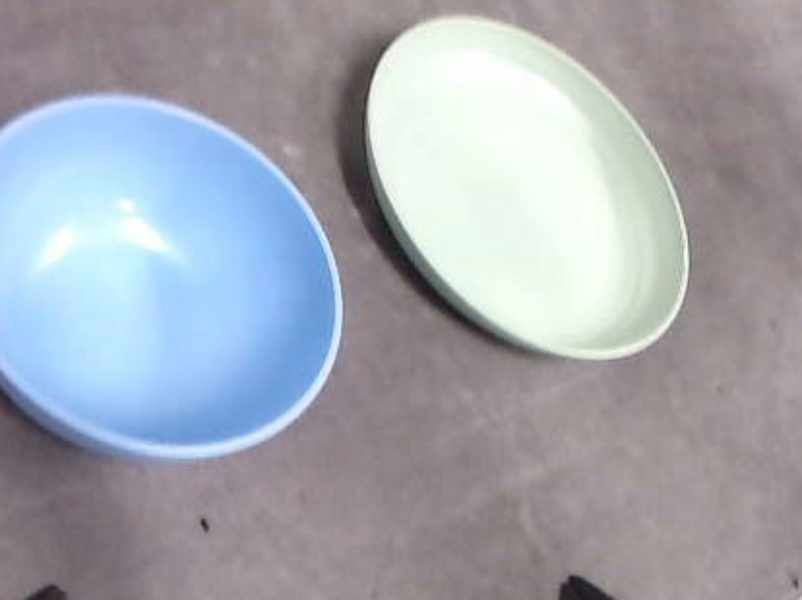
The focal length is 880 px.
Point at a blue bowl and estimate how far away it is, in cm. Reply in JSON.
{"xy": [144, 271], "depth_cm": 34.9}
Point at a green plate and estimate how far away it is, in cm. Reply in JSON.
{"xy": [525, 180], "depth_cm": 48.6}
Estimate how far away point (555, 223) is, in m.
0.484
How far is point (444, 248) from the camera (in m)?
0.435
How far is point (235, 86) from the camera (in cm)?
42.3
